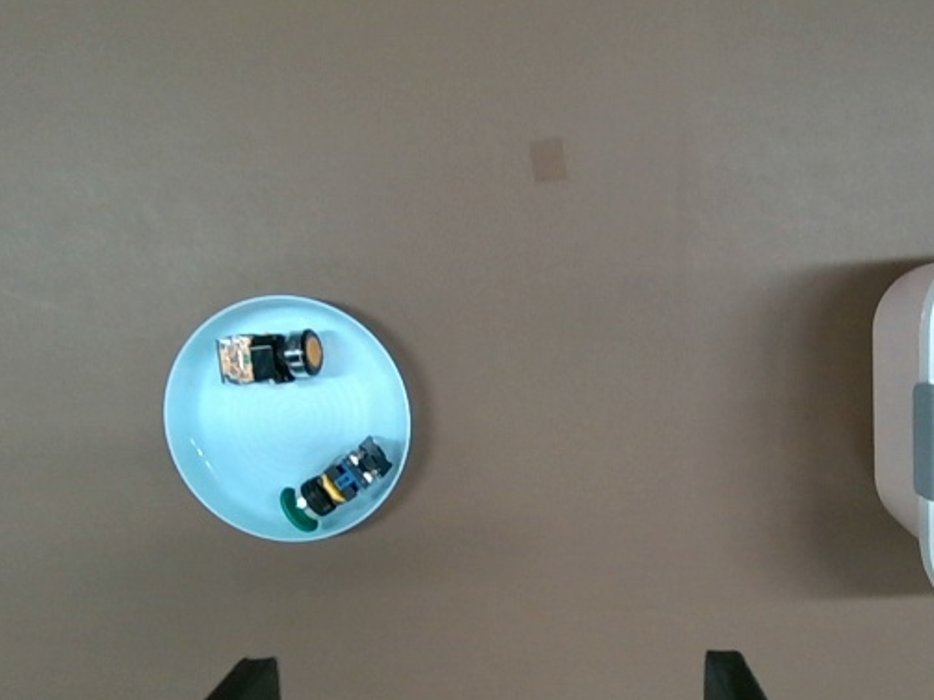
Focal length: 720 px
The estimated width of the plate is 18.6 cm.
